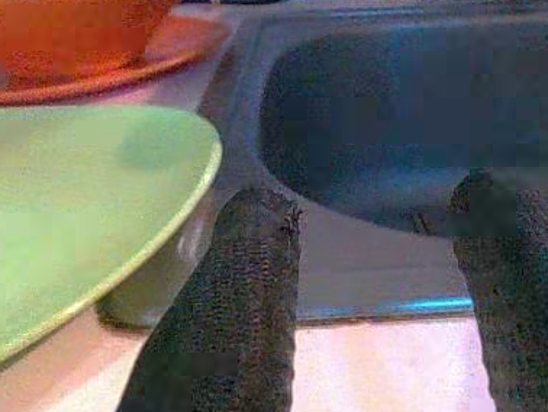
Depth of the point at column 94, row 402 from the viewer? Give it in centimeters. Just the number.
16.1
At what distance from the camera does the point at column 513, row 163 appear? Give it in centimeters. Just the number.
53.8
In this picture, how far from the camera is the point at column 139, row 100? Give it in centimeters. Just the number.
35.8
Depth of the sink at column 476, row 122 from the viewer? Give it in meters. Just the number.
0.521
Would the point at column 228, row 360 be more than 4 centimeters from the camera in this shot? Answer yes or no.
yes
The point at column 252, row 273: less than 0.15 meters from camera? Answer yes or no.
yes
